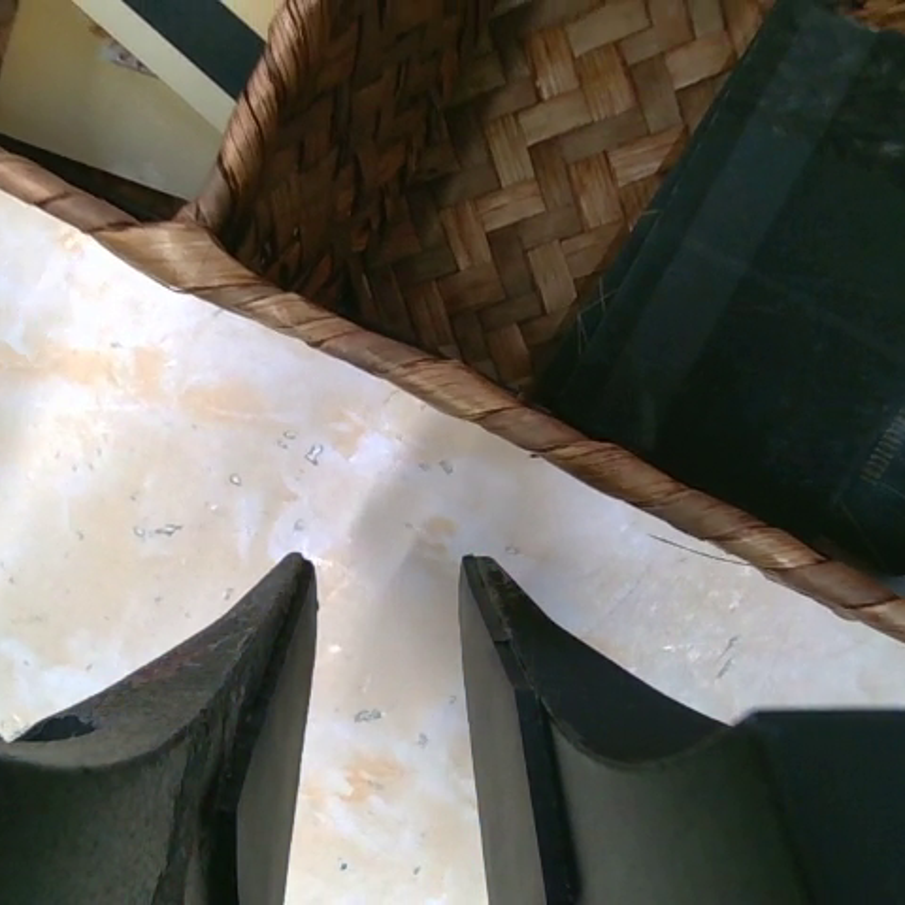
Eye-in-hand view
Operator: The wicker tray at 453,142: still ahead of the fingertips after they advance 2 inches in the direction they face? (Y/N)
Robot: Y
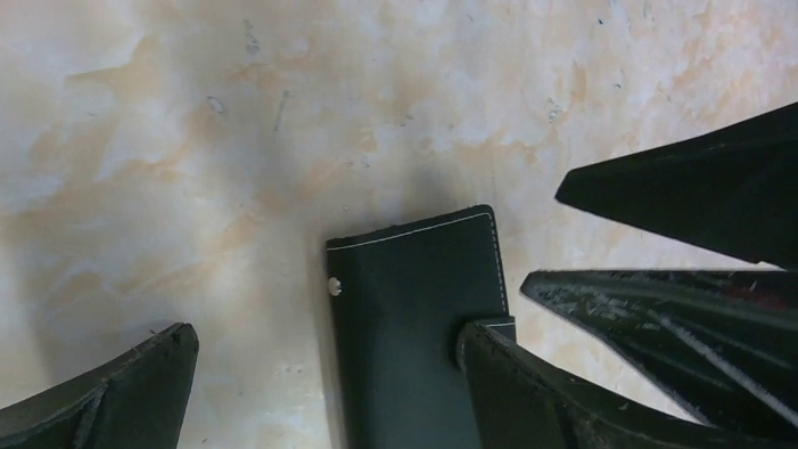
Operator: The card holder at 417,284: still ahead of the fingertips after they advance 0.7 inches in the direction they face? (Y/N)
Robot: Y
